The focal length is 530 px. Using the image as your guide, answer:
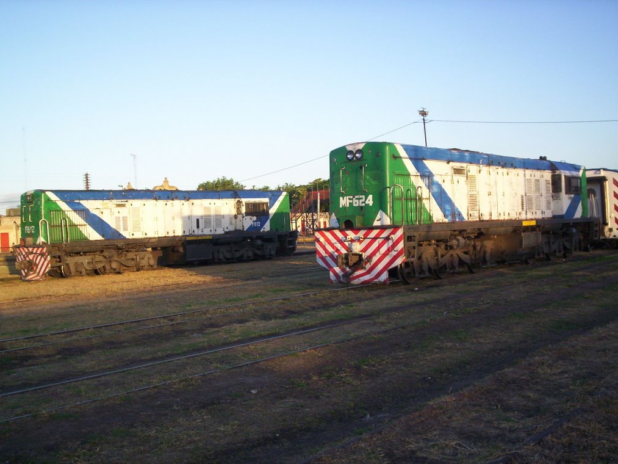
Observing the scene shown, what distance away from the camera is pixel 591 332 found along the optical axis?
7808mm

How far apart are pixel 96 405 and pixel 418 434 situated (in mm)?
3421

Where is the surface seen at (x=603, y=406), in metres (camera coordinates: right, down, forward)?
(2.68, 1.58, 4.81)

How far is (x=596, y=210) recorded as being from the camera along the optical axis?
909 inches

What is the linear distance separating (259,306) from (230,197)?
1549 cm

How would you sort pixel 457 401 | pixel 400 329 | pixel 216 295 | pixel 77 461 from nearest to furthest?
pixel 77 461
pixel 457 401
pixel 400 329
pixel 216 295

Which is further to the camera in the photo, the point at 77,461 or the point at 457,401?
the point at 457,401

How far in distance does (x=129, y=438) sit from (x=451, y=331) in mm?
5457

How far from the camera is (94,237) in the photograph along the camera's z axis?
21.7 metres

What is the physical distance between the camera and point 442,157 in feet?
50.2

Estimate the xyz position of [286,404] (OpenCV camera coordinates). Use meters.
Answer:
(-0.23, 1.80, 5.50)

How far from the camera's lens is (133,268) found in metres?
23.2

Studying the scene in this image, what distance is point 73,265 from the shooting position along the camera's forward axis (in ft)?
68.3

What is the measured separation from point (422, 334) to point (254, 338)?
8.86ft

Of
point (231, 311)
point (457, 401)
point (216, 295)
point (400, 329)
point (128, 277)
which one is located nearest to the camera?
point (457, 401)

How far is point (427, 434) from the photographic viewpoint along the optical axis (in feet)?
14.4

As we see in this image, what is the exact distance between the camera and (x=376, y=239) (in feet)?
43.7

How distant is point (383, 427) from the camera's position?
458 cm

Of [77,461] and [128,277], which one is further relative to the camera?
[128,277]

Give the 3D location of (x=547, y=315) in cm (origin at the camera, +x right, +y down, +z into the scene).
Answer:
(424, 148, 940)

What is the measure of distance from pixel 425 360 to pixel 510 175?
40.8 feet

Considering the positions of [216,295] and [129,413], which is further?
[216,295]

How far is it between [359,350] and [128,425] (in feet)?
11.7
